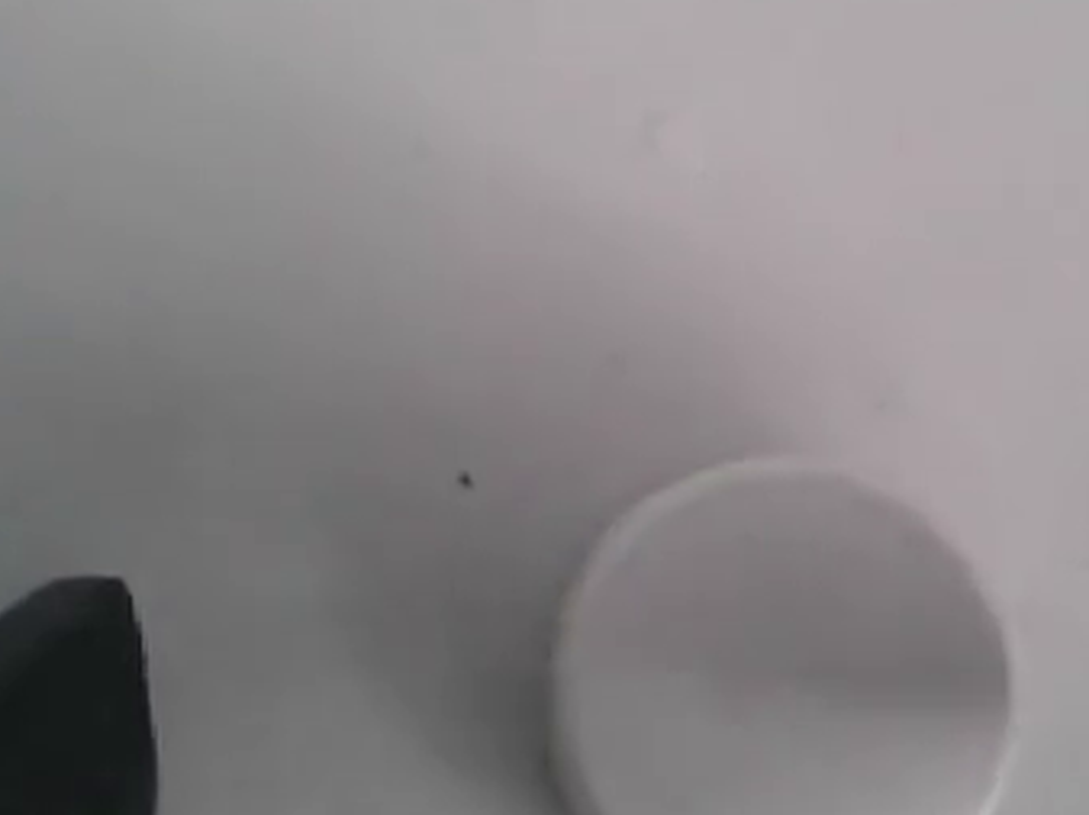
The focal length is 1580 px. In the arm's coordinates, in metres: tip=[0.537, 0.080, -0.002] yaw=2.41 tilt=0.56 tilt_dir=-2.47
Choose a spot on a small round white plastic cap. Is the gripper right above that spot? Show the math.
Small round white plastic cap: pixel (781, 652)
Where the gripper would land: (676, 680)
Gap right in the image: about 0.009 m
Gap up in the image: about 0.002 m
Image right, in the arm's axes = (cos(yaw), sin(yaw)) = (cos(2.41), sin(2.41)) = (-0.744, 0.668)
Image up, in the arm's axes = (-sin(yaw), cos(yaw)) = (-0.668, -0.744)
Move = gap right * image right + gap up * image up = 0.009 * (-0.744, 0.668) + 0.002 * (-0.668, -0.744) = (-0.008, 0.005) m
Target = tip + move = (0.537, 0.080) + (-0.008, 0.005) = (0.529, 0.085) m
Distance to move = sqrt((-0.008)^2 + 0.005^2) = 0.009 m
Lined up (within 0.02 m)? 0.009 < 0.02, so yes
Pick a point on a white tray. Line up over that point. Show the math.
White tray: pixel (359, 24)
Where the gripper would land: (676, 680)
Gap right in the image: about -0.033 m
Gap up in the image: about 0.063 m
Image right, in the arm's axes = (cos(yaw), sin(yaw)) = (cos(2.41), sin(2.41)) = (-0.744, 0.668)
Image up, in the arm's axes = (-sin(yaw), cos(yaw)) = (-0.668, -0.744)
Move = gap right * image right + gap up * image up = -0.033 * (-0.744, 0.668) + 0.063 * (-0.668, -0.744) = (-0.018, -0.069) m
Target = tip + move = (0.537, 0.080) + (-0.018, -0.069) = (0.519, 0.011) m
Distance to move = sqrt((-0.018)^2 + (-0.069)^2) = 0.071 m
Lined up before the move (within 0.02 m)? 0.071 >= 0.02, so no
